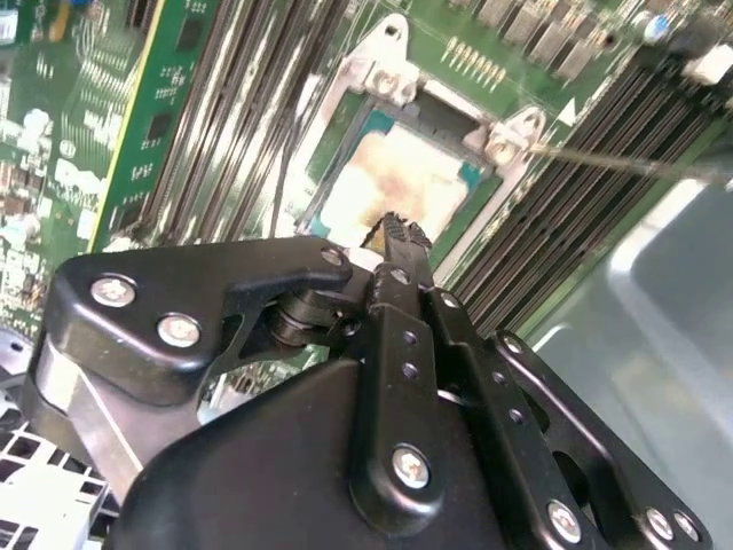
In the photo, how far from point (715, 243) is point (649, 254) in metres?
0.023

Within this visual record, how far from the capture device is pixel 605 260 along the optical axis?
185mm

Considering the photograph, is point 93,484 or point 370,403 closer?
point 370,403

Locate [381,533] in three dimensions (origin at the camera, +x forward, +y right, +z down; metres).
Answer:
(0.058, 0.002, 0.034)

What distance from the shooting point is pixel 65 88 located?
0.149 metres

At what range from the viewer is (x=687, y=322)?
147mm

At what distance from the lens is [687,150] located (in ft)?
0.528

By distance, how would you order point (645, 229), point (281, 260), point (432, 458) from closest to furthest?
point (432, 458) → point (281, 260) → point (645, 229)

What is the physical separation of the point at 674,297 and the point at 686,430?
46 mm

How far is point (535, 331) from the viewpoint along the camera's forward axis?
205mm

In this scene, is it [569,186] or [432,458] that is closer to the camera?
[432,458]

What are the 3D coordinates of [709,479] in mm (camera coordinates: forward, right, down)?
(121, 93, 56)

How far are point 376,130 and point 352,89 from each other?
0.015 metres

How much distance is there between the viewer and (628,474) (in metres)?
0.089

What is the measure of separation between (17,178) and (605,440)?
204mm

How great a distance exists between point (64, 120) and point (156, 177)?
3.7cm

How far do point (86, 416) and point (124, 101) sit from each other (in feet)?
0.404

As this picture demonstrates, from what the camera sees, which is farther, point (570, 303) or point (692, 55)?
point (570, 303)

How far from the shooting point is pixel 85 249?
0.182 meters

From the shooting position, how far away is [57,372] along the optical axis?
68 millimetres

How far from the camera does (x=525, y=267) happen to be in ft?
0.614

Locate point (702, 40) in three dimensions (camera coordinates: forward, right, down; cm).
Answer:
(12.7, 9.5, -6.5)

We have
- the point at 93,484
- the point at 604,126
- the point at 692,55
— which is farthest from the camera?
the point at 93,484
